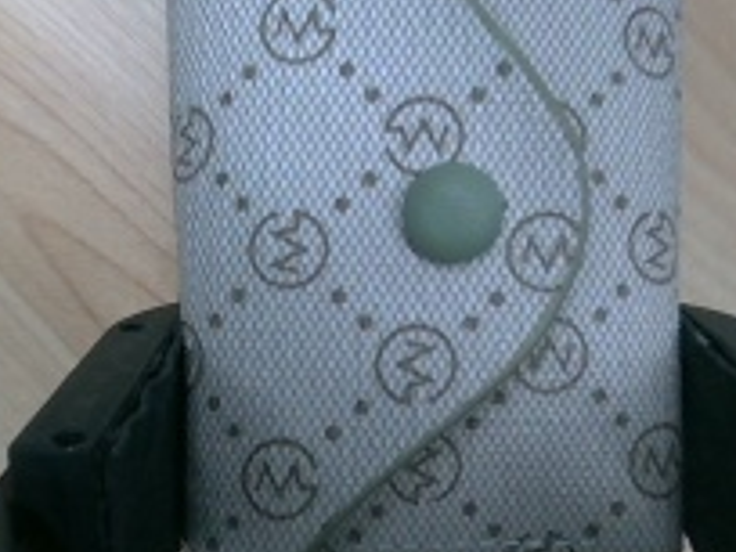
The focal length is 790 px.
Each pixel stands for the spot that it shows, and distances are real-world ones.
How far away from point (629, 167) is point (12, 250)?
0.117 meters

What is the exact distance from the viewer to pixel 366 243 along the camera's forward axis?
0.253 ft

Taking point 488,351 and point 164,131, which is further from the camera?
point 164,131

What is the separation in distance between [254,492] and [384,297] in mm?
24

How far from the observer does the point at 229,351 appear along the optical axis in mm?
79

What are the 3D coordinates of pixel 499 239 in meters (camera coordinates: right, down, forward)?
(0.013, -0.004, 0.078)

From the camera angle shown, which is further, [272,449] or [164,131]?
[164,131]

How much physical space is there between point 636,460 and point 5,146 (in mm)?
127

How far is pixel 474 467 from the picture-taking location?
0.079m

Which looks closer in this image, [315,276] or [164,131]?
[315,276]

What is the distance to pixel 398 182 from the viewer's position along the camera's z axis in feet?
0.254

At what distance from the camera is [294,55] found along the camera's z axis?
77mm

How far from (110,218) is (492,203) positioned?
3.87 inches

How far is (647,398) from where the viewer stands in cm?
8.2

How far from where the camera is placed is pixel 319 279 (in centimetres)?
7.7

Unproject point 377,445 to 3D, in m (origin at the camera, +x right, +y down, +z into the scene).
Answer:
(0.001, 0.017, 0.078)

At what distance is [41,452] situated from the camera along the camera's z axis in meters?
0.063

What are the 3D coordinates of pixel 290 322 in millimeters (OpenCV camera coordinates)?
(-8, 5, 78)

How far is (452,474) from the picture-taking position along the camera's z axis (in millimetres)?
79

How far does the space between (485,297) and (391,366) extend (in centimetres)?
1.1
